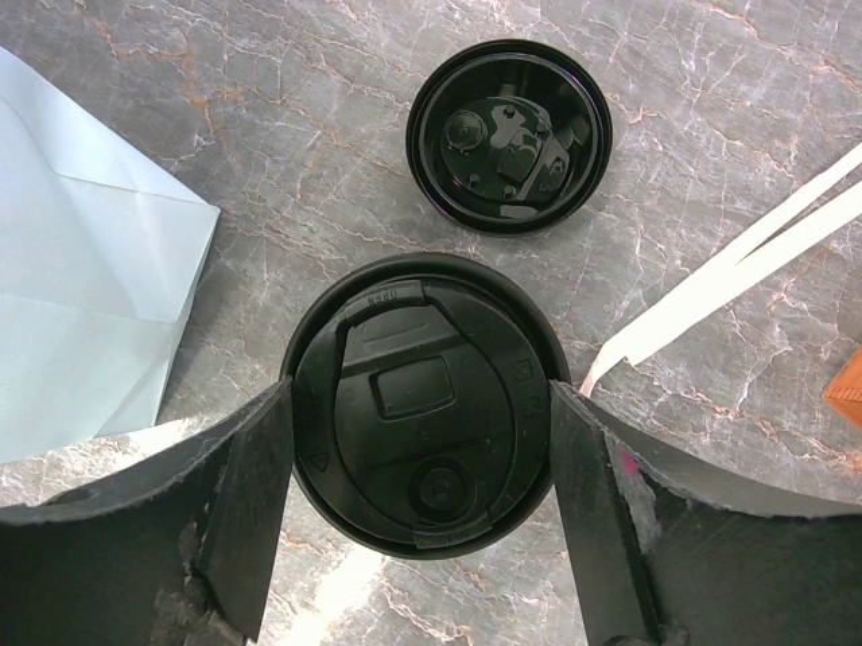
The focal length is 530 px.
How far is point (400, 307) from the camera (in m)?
0.145
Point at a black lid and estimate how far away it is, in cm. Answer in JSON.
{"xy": [423, 362], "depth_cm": 14.4}
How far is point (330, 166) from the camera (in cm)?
25.7
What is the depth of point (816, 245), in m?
0.249
